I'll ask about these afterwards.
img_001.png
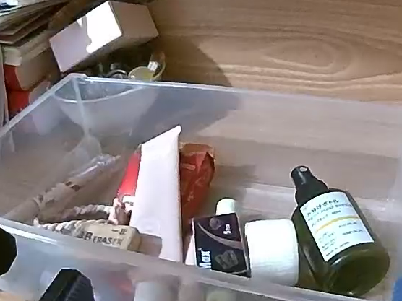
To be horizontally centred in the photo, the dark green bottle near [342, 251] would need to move left.
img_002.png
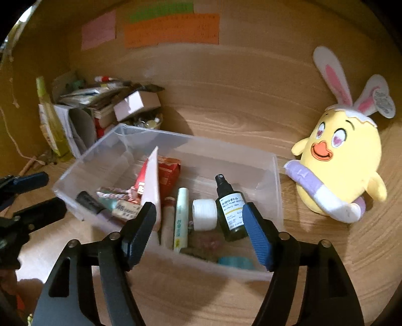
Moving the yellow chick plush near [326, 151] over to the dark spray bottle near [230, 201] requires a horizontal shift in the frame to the left.
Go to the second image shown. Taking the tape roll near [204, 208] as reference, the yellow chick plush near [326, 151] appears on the right side in the photo.
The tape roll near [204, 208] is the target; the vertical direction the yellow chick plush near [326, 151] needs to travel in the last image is down.
